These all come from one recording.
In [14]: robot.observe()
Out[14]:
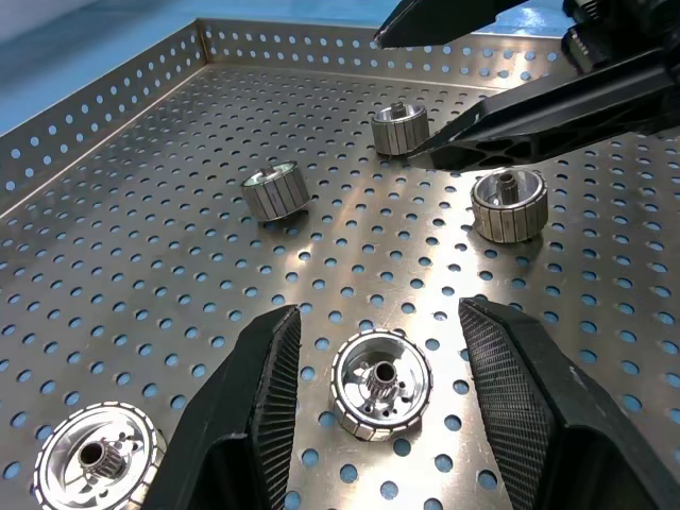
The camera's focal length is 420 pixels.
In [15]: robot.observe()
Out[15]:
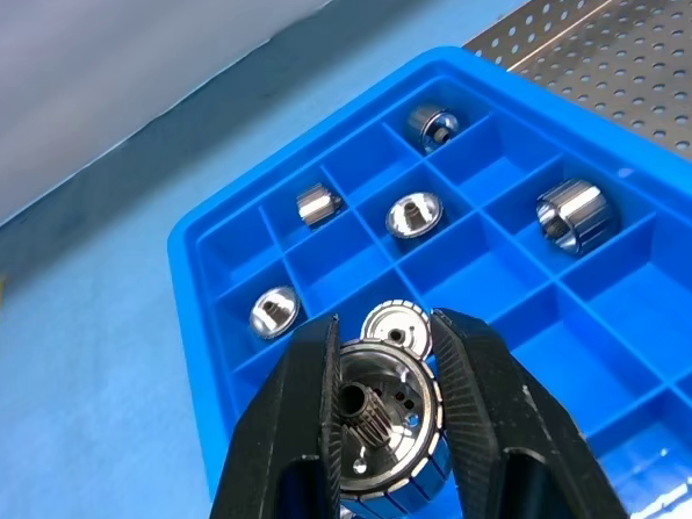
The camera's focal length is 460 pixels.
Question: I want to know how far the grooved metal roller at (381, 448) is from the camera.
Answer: 9.1 centimetres

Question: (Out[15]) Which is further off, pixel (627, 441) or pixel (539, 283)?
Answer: pixel (539, 283)

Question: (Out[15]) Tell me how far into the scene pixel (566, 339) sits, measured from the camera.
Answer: 21.1 centimetres

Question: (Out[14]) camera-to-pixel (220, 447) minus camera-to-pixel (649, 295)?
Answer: -12.8 centimetres

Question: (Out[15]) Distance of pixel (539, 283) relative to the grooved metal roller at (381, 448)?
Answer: 15.4 centimetres

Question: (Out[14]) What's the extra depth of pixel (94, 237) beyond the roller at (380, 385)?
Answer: 9.1 centimetres

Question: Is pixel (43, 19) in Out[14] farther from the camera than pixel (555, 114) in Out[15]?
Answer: yes

